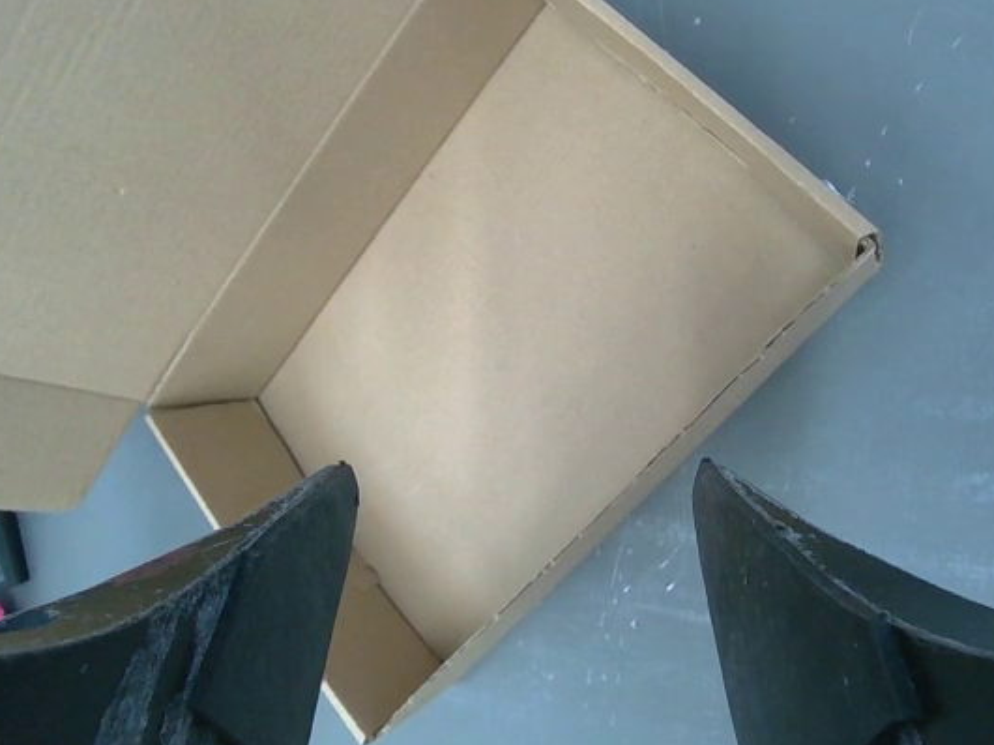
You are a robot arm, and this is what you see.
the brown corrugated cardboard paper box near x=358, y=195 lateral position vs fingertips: Left 0.078 m.
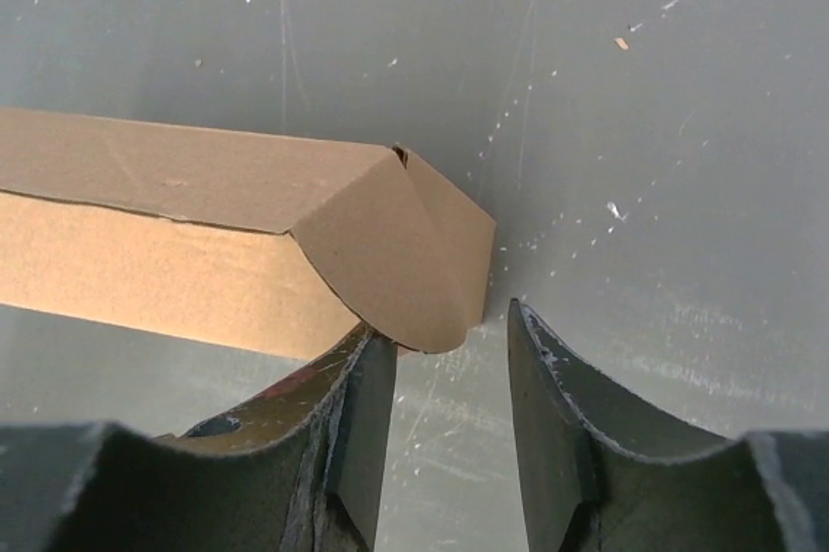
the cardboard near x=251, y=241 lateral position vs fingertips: Left 0.053 m.
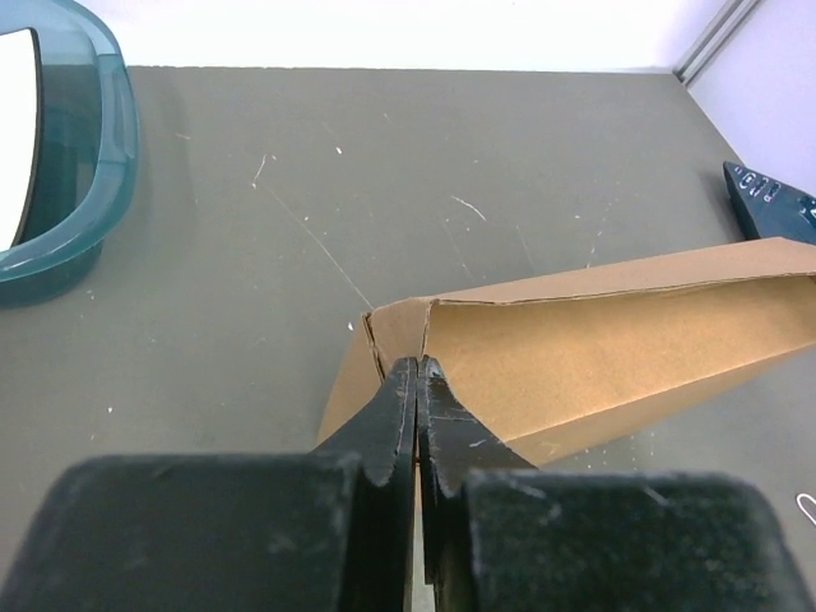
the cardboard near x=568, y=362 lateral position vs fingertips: Right 0.059 m.
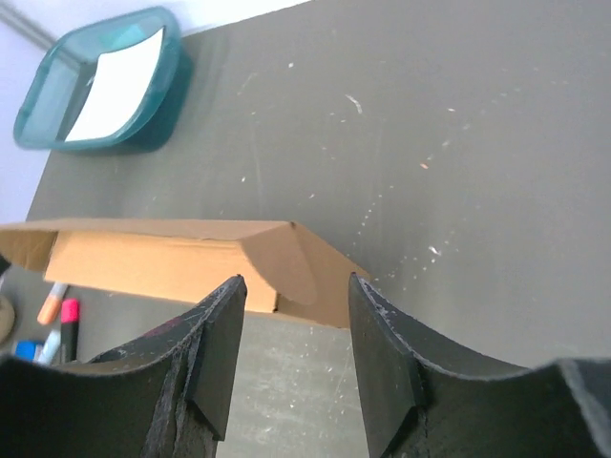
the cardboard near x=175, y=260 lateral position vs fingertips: Left 0.094 m.
